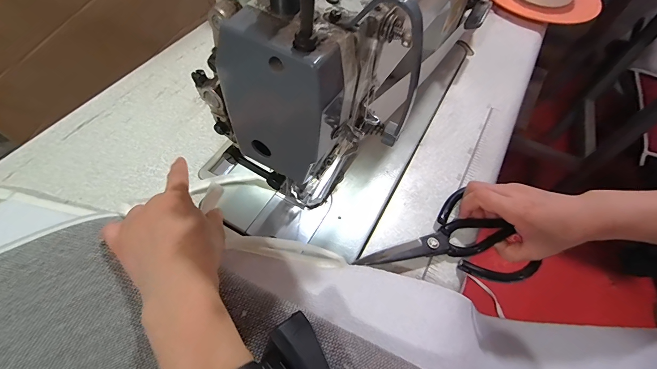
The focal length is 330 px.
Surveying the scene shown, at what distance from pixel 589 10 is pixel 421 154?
1.732 feet

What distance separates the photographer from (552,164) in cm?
112.7

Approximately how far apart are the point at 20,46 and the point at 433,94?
2.462 feet

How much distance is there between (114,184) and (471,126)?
0.458 m

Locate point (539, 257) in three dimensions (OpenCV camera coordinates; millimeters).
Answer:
(220, 76, 342)

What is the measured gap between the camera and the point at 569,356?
38.5 centimetres

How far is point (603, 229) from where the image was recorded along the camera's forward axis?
0.315m

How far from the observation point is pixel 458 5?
1.468 feet

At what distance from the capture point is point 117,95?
441 millimetres

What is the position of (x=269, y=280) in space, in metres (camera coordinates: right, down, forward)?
(-0.056, 0.092, 0.315)

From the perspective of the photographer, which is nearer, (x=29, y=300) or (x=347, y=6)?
(x=347, y=6)

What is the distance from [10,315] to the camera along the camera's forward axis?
0.827 feet

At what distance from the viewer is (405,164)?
1.357 ft

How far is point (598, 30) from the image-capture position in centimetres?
148.7

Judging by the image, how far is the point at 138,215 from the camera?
0.277 metres

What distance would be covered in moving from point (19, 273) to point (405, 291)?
33.0 cm

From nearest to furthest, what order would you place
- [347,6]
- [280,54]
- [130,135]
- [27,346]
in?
[280,54], [347,6], [27,346], [130,135]

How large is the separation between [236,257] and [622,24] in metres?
1.954

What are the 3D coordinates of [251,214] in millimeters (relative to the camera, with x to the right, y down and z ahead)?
(-84, 33, 361)

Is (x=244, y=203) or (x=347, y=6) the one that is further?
(x=244, y=203)

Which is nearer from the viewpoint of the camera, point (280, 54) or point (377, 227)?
point (280, 54)

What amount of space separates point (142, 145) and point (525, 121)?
1.188 metres

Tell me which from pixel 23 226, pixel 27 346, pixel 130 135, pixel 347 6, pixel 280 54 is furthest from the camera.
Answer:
pixel 130 135
